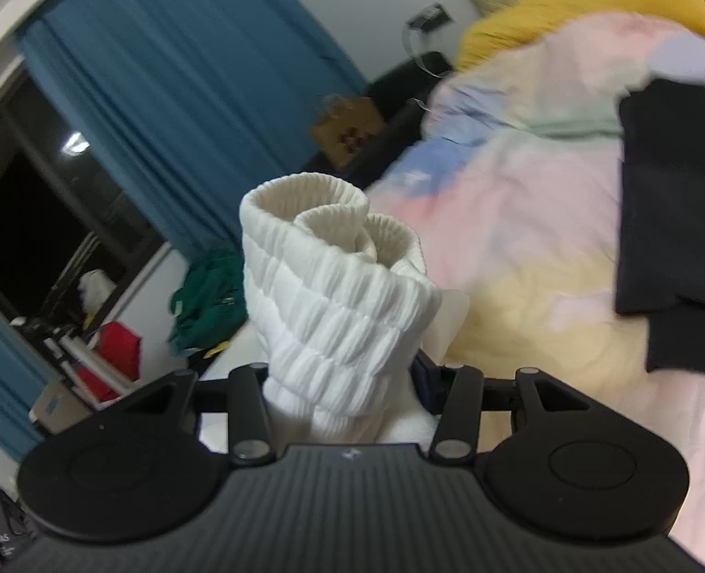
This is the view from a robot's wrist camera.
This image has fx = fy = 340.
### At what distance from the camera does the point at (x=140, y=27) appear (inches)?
39.6 in

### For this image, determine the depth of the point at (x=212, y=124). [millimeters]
1321 mm

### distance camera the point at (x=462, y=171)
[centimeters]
45.9 cm

